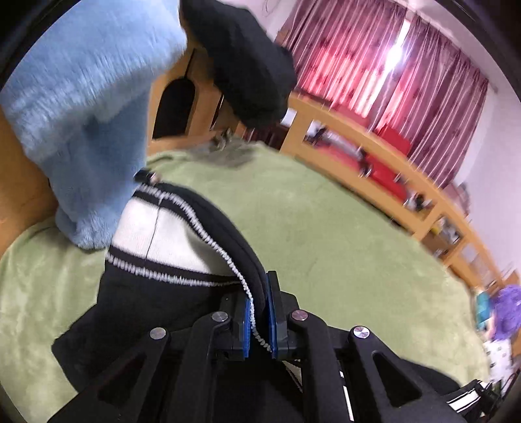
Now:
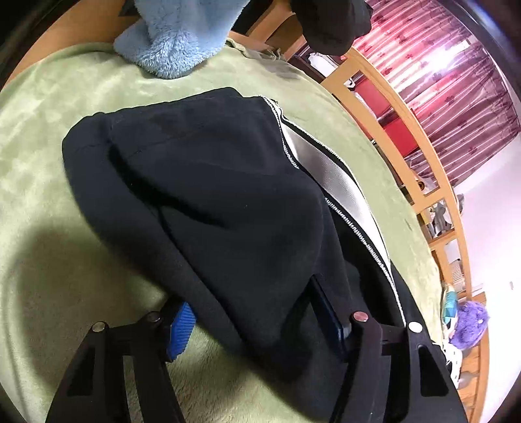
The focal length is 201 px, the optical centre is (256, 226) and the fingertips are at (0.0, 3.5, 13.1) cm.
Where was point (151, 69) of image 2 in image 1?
[88, 248]
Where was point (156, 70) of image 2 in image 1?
[93, 248]
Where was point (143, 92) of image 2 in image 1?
[88, 278]
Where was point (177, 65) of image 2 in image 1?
[105, 238]
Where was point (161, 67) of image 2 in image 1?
[94, 245]
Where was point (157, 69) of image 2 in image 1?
[92, 247]
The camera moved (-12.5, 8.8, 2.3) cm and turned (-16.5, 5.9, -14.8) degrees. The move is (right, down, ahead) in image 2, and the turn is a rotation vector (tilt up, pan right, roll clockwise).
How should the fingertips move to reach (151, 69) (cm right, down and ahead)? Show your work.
In image 1: (88, 248)
Lens distortion: too large to triangulate
Estimated depth: about 14.9 cm
Right of the camera: about -11.8 cm
Down from the camera: about -17.6 cm
Offset = (right, down, depth) - fingertips = (-11.8, -17.6, 14.9) - (0.0, 3.5, 13.1) = (-11.8, -21.1, 1.8) cm
Between the fingers? no
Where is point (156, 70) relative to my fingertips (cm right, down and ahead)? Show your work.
In image 1: (93, 248)
Lens distortion: too large to triangulate
Estimated depth: about 15.4 cm
Right of the camera: about -11.2 cm
Down from the camera: about -17.6 cm
Offset = (right, down, depth) - fingertips = (-11.2, -17.6, 15.4) - (0.0, 3.5, 13.1) = (-11.2, -21.1, 2.3) cm
Between the fingers? no
